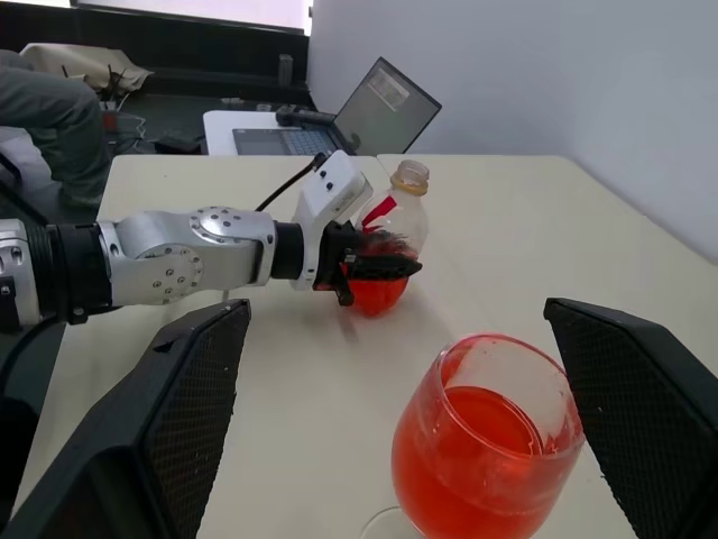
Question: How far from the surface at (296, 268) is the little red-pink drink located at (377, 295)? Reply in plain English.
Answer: About 88 millimetres apart.

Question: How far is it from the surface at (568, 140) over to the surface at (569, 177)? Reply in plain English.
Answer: Somewhere around 103 millimetres.

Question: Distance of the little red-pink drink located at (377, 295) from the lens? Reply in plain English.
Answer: 413 millimetres or so.

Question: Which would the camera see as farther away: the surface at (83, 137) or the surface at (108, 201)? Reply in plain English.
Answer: The surface at (83, 137), it's more distant.

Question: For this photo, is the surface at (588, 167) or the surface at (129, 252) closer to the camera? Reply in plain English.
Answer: Pretty sure it's the surface at (129, 252).

